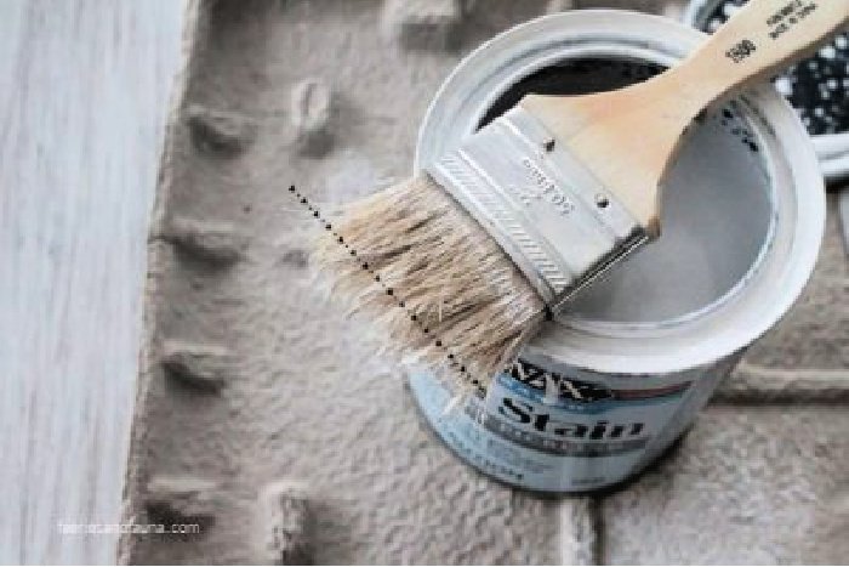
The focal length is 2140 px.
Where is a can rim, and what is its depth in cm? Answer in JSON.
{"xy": [787, 177], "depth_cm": 60.4}
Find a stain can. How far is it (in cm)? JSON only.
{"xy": [657, 290], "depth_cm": 62.6}
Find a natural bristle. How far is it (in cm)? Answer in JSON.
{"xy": [433, 279], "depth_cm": 58.1}
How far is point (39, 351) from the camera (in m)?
0.713
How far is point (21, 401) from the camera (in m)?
0.707
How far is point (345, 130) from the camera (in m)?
0.738
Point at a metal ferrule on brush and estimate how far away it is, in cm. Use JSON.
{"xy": [539, 204], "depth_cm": 57.4}
